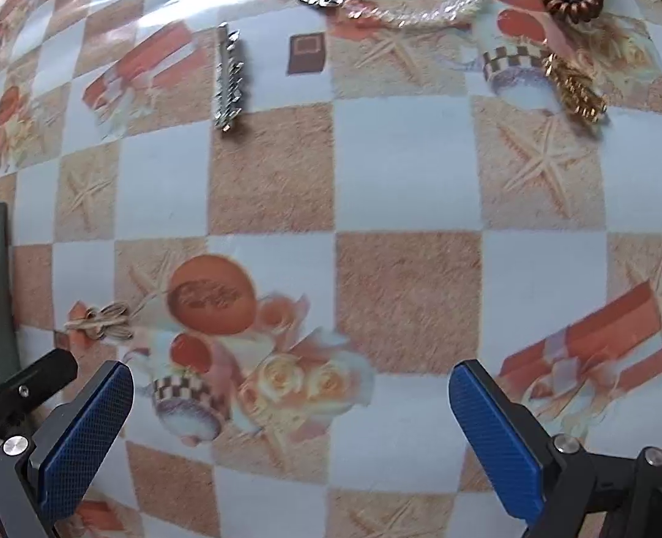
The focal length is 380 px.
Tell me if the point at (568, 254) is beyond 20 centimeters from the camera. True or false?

False

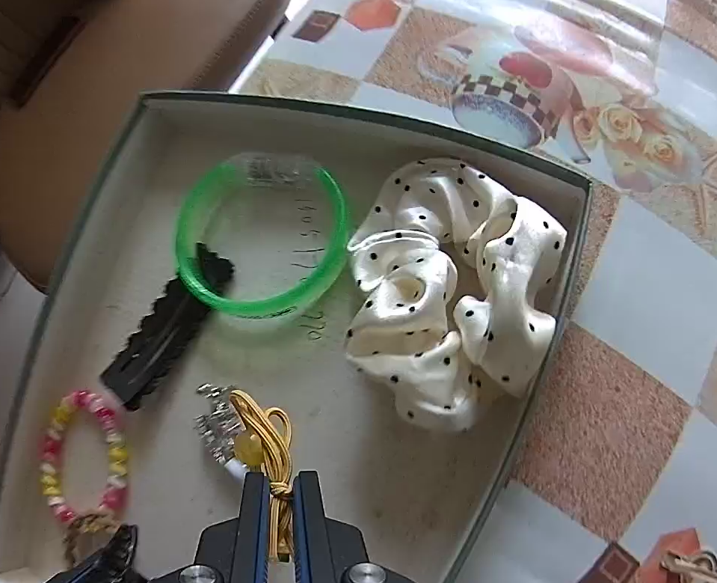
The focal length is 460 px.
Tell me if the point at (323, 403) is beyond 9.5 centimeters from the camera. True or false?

True

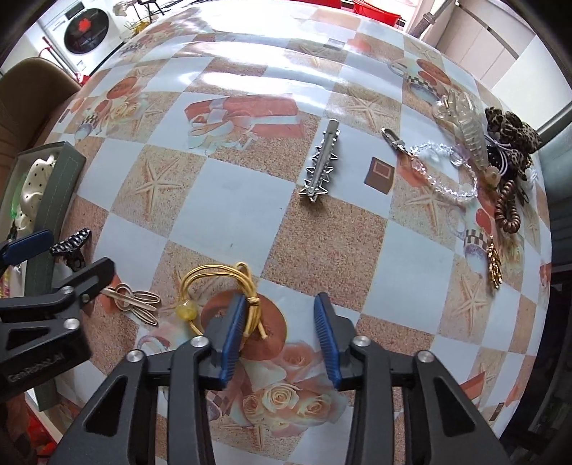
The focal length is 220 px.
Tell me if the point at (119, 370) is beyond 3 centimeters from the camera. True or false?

True

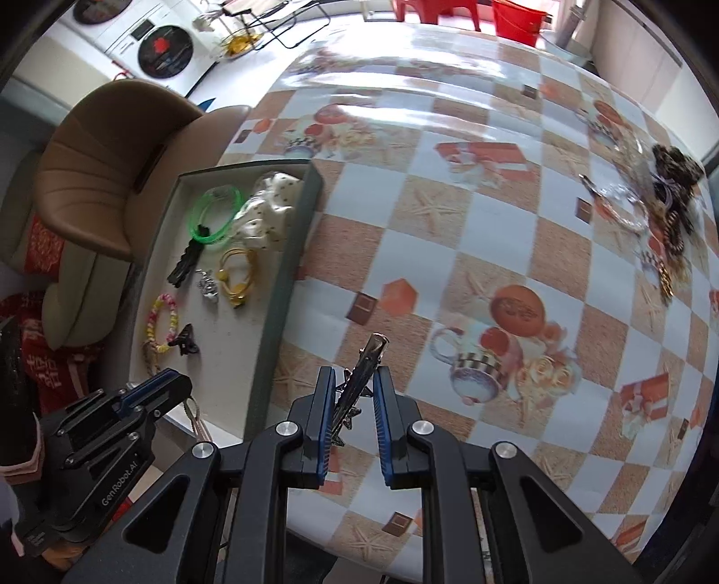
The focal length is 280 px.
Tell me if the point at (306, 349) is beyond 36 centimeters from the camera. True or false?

False

